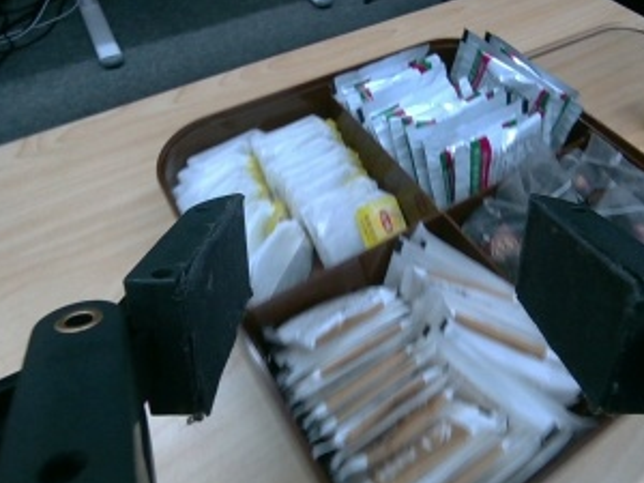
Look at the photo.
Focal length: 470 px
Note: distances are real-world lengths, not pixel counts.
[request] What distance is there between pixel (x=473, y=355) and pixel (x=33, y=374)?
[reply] 183 millimetres
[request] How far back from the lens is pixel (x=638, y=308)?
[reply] 69 millimetres
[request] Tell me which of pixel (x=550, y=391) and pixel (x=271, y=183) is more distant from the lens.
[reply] Pixel (x=271, y=183)
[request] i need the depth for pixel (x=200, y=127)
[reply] 292 millimetres
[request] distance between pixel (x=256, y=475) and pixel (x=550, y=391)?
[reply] 142 millimetres
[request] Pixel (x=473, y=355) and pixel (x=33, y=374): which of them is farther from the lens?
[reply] Pixel (x=473, y=355)
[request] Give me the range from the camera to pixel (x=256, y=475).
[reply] 224 millimetres
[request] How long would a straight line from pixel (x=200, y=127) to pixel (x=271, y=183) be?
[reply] 55 millimetres
